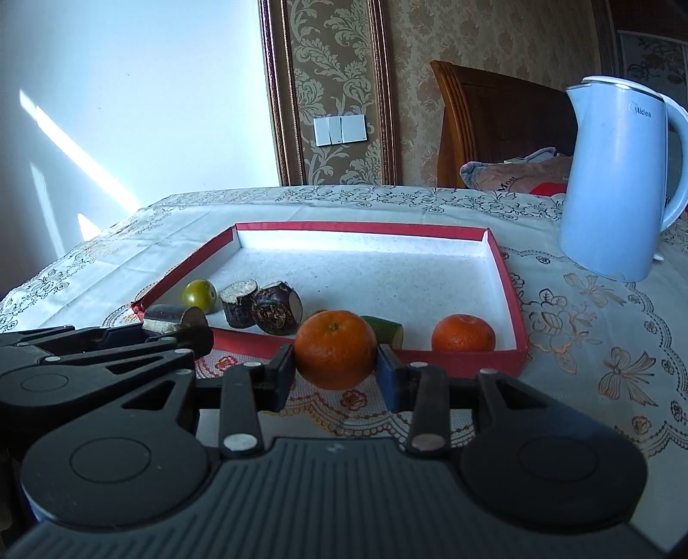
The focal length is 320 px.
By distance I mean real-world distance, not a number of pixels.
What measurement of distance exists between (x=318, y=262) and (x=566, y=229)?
1.043 feet

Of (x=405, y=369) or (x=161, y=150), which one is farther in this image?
(x=161, y=150)

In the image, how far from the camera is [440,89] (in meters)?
1.028

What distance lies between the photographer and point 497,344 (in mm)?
218

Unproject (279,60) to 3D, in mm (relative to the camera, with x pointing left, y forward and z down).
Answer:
(160, 777, -616)

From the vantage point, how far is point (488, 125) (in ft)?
3.562

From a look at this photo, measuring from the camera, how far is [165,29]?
65.4cm

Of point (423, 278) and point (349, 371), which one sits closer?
point (349, 371)

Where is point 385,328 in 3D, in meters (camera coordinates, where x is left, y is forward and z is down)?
(-0.034, 0.208, 0.037)

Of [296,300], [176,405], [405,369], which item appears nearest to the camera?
[176,405]

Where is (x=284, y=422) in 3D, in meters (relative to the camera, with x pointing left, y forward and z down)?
(0.032, 0.186, 0.095)

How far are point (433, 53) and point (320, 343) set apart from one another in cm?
130.2

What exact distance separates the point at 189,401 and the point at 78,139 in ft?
3.518

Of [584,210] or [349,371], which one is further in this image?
[584,210]

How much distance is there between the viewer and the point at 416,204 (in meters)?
0.515

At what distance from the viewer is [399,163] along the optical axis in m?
1.139

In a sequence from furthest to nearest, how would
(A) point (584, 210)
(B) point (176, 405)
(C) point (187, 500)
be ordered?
(A) point (584, 210) → (B) point (176, 405) → (C) point (187, 500)

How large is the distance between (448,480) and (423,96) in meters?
1.280

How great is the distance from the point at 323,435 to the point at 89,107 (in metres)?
1.077

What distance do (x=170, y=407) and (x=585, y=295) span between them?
0.347m

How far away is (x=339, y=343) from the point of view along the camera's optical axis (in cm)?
13.2

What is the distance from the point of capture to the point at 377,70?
2.978ft

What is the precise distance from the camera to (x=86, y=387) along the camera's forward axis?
0.069m
